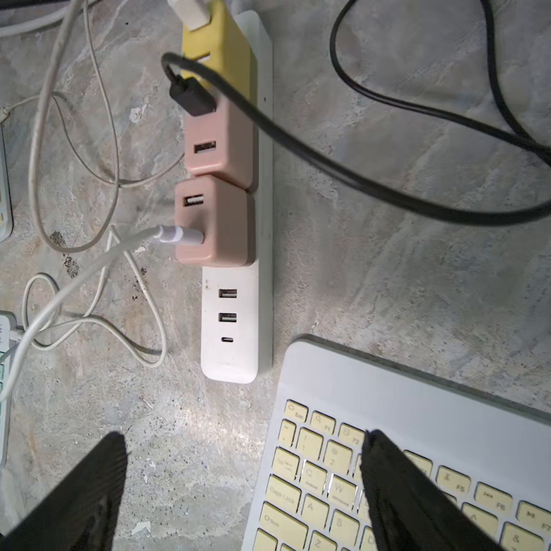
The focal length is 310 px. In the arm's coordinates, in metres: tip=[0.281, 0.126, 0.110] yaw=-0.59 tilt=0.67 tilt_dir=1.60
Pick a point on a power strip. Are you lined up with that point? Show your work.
Power strip: at (237, 289)
Going straight down, the gripper lands at: (311, 373)
Gap right in the image ~ -0.040 m
Gap up in the image ~ 0.048 m
Image right, in the arm's axes = (cos(yaw), sin(yaw)) = (cos(-0.59), sin(-0.59)) = (0.831, -0.556)
Image up, in the arm's axes = (-sin(yaw), cos(yaw)) = (0.556, 0.831)
Move = gap right * image right + gap up * image up = -0.040 * (0.831, -0.556) + 0.048 * (0.556, 0.831) = (-0.007, 0.062) m
New position = tip + move = (0.281, 0.126) + (-0.007, 0.062) = (0.274, 0.188) m
Length of the move = sqrt((-0.007)**2 + 0.062**2) = 0.062 m
Lined up (within 0.02 m)? 0.062 >= 0.02, so no
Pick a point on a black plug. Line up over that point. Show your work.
Black plug: at (188, 92)
Going straight down, the gripper lands at: (311, 373)
Gap right in the image ~ -0.038 m
Gap up in the image ~ 0.130 m
Image right, in the arm's axes = (cos(yaw), sin(yaw)) = (cos(-0.59), sin(-0.59)) = (0.831, -0.556)
Image up, in the arm's axes = (-sin(yaw), cos(yaw)) = (0.556, 0.831)
Move = gap right * image right + gap up * image up = -0.038 * (0.831, -0.556) + 0.130 * (0.556, 0.831) = (0.041, 0.129) m
New position = tip + move = (0.281, 0.126) + (0.041, 0.129) = (0.322, 0.255) m
Length of the move = sqrt(0.041**2 + 0.129**2) = 0.135 m
Lined up before the move (within 0.02 m)? 0.135 >= 0.02, so no
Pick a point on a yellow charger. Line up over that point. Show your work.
Yellow charger: at (213, 44)
Going straight down, the gripper lands at: (311, 373)
Gap right in the image ~ -0.034 m
Gap up in the image ~ 0.160 m
Image right, in the arm's axes = (cos(yaw), sin(yaw)) = (cos(-0.59), sin(-0.59)) = (0.831, -0.556)
Image up, in the arm's axes = (-sin(yaw), cos(yaw)) = (0.556, 0.831)
Move = gap right * image right + gap up * image up = -0.034 * (0.831, -0.556) + 0.160 * (0.556, 0.831) = (0.061, 0.152) m
New position = tip + move = (0.281, 0.126) + (0.061, 0.152) = (0.342, 0.278) m
Length of the move = sqrt(0.061**2 + 0.152**2) = 0.164 m
Lined up before the move (within 0.02 m)? 0.164 >= 0.02, so no
